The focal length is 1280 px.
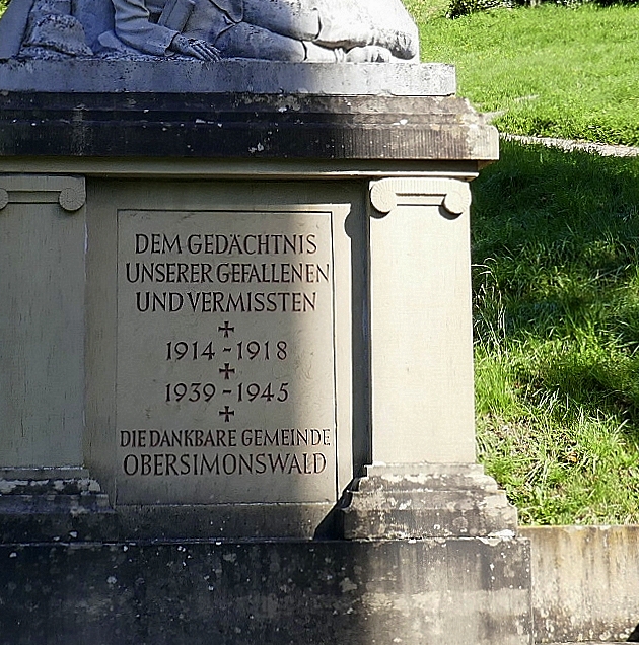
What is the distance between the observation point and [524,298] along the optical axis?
8.52 meters

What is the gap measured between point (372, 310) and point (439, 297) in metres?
0.24

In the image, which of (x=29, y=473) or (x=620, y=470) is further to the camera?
(x=620, y=470)

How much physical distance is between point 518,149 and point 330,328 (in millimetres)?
8332

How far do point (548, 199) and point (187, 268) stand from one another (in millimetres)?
6623

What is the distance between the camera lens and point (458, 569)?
426 cm

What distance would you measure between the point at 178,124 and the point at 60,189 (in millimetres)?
449

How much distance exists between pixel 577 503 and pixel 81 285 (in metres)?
3.07

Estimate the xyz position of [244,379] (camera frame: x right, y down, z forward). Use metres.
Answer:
(-0.26, 0.20, 4.40)

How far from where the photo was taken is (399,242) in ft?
14.7

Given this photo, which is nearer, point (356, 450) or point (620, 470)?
point (356, 450)

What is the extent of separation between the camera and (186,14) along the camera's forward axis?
14.9ft

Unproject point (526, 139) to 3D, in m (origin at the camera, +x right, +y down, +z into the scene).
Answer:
(2.35, -2.10, 14.94)

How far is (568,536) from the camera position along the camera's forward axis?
492cm

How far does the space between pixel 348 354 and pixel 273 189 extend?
0.63m

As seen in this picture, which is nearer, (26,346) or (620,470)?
(26,346)

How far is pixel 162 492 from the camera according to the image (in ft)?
14.1

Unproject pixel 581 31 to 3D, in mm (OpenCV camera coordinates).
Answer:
(5142, -5750, 25882)

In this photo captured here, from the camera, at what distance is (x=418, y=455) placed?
14.5 feet

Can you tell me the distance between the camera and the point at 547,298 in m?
8.44

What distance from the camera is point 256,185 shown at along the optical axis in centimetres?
444
